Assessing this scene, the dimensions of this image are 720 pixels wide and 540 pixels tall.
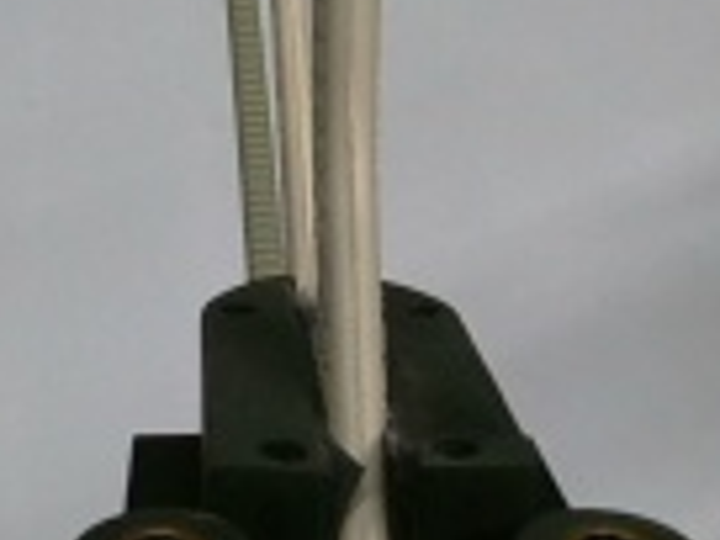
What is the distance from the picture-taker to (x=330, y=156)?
0.092m

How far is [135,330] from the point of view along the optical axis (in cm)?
34.6

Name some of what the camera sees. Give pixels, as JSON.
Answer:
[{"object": "hanger bar", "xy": [346, 119]}]

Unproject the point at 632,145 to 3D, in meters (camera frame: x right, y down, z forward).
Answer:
(0.100, -0.045, 0.448)

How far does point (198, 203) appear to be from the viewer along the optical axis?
38.4cm

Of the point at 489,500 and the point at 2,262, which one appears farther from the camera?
the point at 2,262

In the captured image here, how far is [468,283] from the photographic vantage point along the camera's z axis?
387mm

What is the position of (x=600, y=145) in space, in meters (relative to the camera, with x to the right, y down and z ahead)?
(0.088, -0.045, 0.444)

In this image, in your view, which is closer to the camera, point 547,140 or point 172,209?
point 172,209

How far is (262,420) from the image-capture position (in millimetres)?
90

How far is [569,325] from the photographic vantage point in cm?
38.6

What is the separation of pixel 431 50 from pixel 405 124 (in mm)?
44

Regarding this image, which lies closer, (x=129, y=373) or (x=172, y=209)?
(x=129, y=373)

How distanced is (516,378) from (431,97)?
0.124m

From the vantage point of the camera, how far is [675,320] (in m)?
0.398

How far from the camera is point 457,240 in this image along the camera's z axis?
399mm

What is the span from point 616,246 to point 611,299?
0.081ft

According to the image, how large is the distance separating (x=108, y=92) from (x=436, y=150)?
0.118 m
